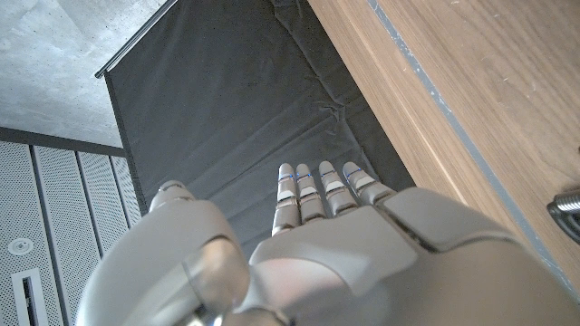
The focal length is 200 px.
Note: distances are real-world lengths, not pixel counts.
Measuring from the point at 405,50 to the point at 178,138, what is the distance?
2.392 feet

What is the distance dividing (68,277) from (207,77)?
1.140m

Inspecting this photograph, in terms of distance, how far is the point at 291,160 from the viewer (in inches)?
23.78

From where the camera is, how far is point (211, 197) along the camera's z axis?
67.7cm

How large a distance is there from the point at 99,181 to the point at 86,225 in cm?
28.2

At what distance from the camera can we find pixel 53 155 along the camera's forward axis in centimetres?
115.5

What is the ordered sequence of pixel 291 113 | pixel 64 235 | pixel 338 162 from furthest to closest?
pixel 64 235 → pixel 291 113 → pixel 338 162

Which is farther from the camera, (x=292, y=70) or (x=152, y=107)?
(x=152, y=107)

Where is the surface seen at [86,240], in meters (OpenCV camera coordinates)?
(-1.097, 0.364, 1.111)

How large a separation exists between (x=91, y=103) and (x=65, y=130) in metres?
0.264

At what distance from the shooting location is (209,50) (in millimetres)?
742

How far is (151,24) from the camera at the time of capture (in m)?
0.852

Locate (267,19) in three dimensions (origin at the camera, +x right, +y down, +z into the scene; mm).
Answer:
(-60, -462, 680)

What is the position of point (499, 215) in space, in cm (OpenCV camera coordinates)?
(29.4, 6.0, 27.7)

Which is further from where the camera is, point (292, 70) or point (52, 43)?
point (52, 43)

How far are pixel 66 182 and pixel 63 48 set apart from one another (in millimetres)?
693

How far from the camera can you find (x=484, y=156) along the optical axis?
0.824 ft

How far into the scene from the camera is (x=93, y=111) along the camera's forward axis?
3.836 ft

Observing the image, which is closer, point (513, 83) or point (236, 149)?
point (513, 83)

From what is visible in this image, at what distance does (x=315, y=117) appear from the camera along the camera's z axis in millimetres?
593

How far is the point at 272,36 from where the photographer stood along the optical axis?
668 millimetres

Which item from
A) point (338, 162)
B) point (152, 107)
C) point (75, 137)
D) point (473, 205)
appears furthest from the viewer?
point (75, 137)

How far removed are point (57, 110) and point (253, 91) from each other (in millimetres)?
1174
